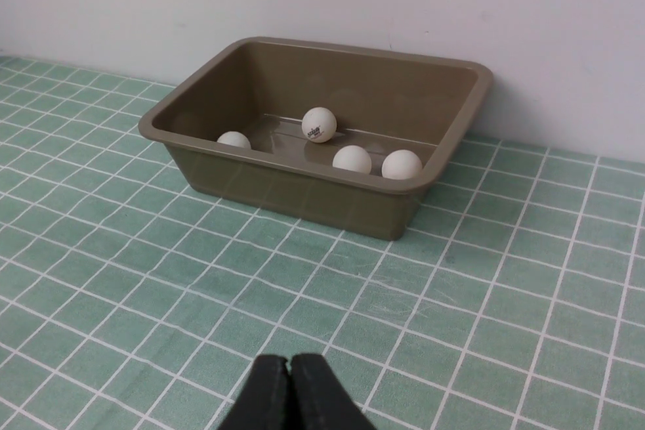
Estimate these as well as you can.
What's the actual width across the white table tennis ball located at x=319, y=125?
4.0 cm.
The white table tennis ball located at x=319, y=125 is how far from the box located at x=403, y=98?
9.8 cm.
